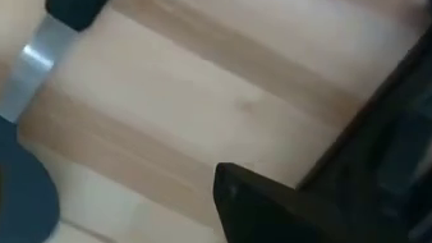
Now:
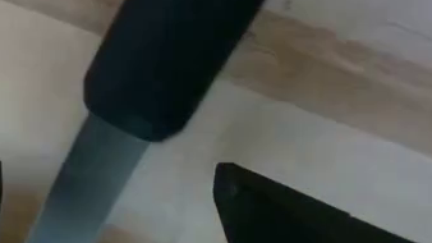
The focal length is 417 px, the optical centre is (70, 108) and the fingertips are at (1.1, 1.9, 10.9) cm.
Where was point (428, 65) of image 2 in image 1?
[200, 11]
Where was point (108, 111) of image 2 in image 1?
[54, 11]
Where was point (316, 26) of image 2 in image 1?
out of view
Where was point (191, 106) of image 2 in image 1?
[94, 15]
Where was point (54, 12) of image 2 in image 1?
out of view
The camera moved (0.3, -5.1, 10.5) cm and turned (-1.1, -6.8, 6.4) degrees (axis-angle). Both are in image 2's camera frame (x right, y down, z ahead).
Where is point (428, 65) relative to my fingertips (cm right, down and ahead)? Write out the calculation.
In image 1: (200, 11)
Lens distortion: small
With the camera's turn undone = (200, 11) rotated by (1.1, 6.8, -6.4) degrees = (244, -19)
Shift in x = 244 − 428 = -184 px
Pixels from centre = 244 − 70 = 174 px
Depth = (focal length × move right − pixels from centre × move ahead) / shift = (417 × 0.3 − 174 × 10.5) / (-184) = (125.1 − 1827) / (-184) = -1701.9 / (-184) = 9.2 cm
Right of the camera = (x − centre x) × depth / focal length = (428 − 70) × 9.2 / 417 = 7.9 cm
Down from the camera = (y − centre y) × depth / focal length = (65 − 108) × 9.2 / 417 = -0.9 cm
Offset = (right, down, depth) − fingertips = (7.9, -0.9, 9.2) − (1.1, 1.9, 10.9) = (6.8, -2.8, -1.7) cm
Between the fingers? no
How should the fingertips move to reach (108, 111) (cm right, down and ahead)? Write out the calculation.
In image 1: (54, 11)
Lens distortion: small
With the camera's turn undone = (54, 11) rotated by (1.1, 6.8, -6.4) degrees = (92, 2)
Shift in y = 2 − 111 = -109 px
Pixels from centre = 2 − 108 = -106 px
Depth = (focal length × move down − pixels from centre × move ahead) / shift = (417 × (-5.1) − (-106) × 10.5) / (-109) = (-2126.7 − (-1113)) / (-109) = -1013.7 / (-109) = 9.3 cm
Right of the camera = (x − centre x) × depth / focal length = (108 − 70) × 9.3 / 417 = 0.8 cm
Down from the camera = (y − centre y) × depth / focal length = (111 − 108) × 9.3 / 417 = 0.1 cm
Offset = (right, down, depth) − fingertips = (0.8, 0.1, 9.3) − (1.1, 1.9, 10.9) = (-0.3, -1.8, -1.6) cm
Between the fingers? no
